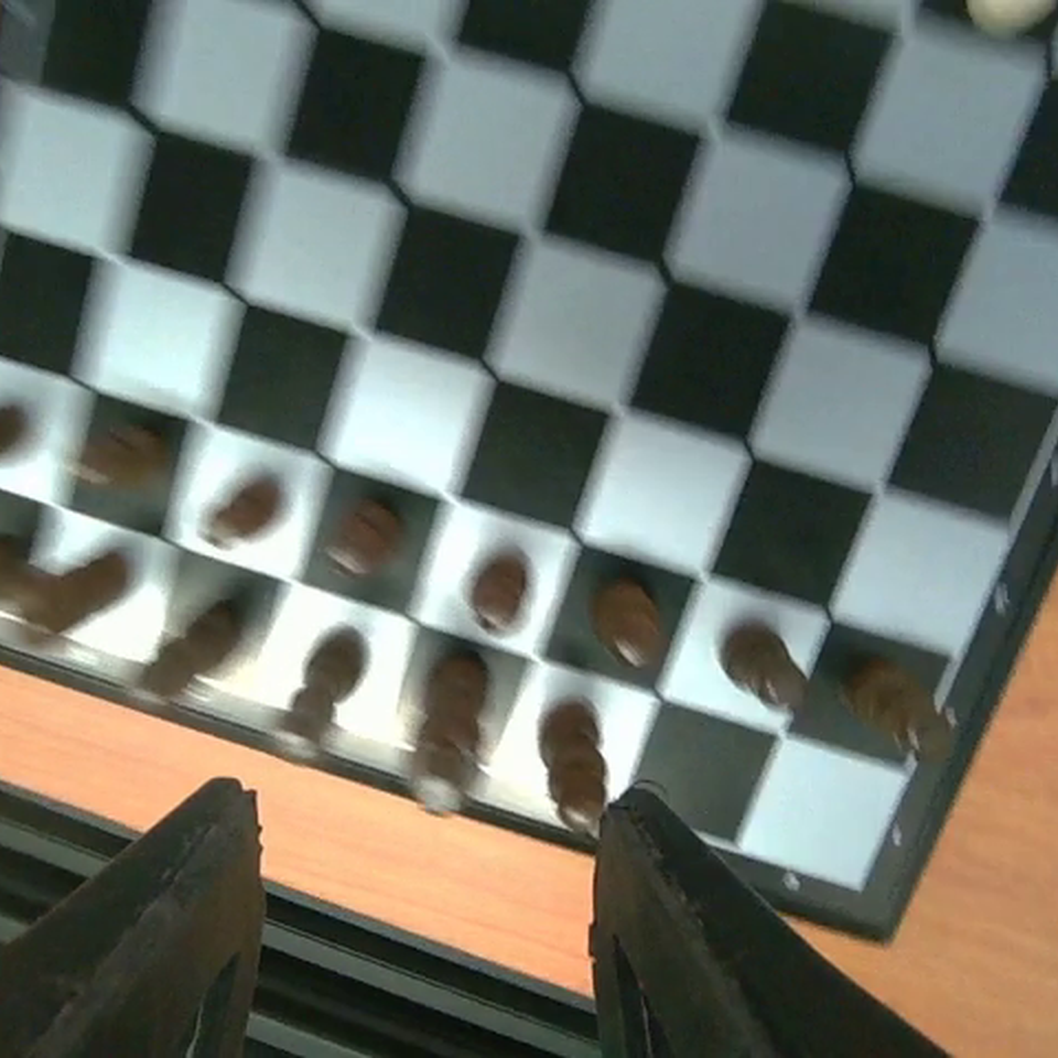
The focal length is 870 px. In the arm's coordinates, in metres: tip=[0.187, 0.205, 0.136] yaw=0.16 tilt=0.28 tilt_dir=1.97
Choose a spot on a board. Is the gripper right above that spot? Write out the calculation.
Board: at (602, 287)
Going straight down, the gripper lands at: (469, 609)
Error right in the image ≈ 0.029 m
Error up in the image ≈ 0.070 m
Image right, in the arm's axes = (cos(yaw), sin(yaw)) = (cos(0.16), sin(0.16)) = (0.987, 0.159)
Image up, in the arm's axes = (-sin(yaw), cos(yaw)) = (-0.159, 0.987)
Move = error right × image right + error up × image up = 0.029 × (0.987, 0.159) + 0.070 × (-0.159, 0.987) = (0.017, 0.074) m
New position = tip + move = (0.187, 0.205) + (0.017, 0.074) = (0.204, 0.279) m
Distance to move = √(0.017² + 0.074²) = 0.076 m
Lined up (within 0.02 m)? 0.076 ≥ 0.02, so no
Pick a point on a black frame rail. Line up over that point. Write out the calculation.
Black frame rail: at (51, 838)
Going straight down, the gripper lands at: (469, 609)
Error right in the image ≈ -0.124 m
Error up in the image ≈ -0.086 m
Image right, in the arm's axes = (cos(yaw), sin(yaw)) = (cos(0.16), sin(0.16)) = (0.987, 0.159)
Image up, in the arm's axes = (-sin(yaw), cos(yaw)) = (-0.159, 0.987)
Move = error right × image right + error up × image up = -0.124 × (0.987, 0.159) + (-0.086) × (-0.159, 0.987) = (-0.109, -0.105) m
New position = tip + move = (0.187, 0.205) + (-0.109, -0.105) = (0.078, 0.100) m
Distance to move = √((-0.109)² + (-0.105)²) = 0.151 m
Lined up before moving (within 0.02 m)? 0.151 ≥ 0.02, so no
